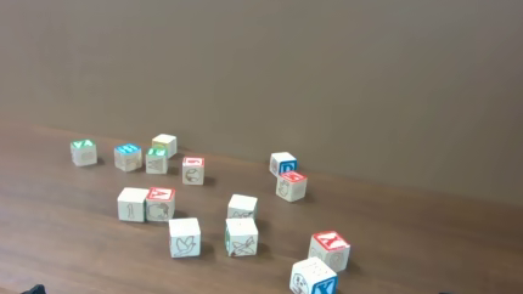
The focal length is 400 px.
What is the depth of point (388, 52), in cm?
54.0
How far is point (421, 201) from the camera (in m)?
0.564
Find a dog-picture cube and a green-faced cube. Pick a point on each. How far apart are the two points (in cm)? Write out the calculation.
Dog-picture cube: at (331, 248), depth: about 39.3 cm
Green-faced cube: at (82, 147), depth: about 58.3 cm
Difference across the image: about 34.3 cm
Depth difference = 58.3 - 39.3 = 19.0 cm
Total distance = sqrt(difference across the image^2 + depth difference^2) = sqrt(34.3^2 + 19.0^2) = 39.2 cm
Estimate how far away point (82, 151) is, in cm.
58.4
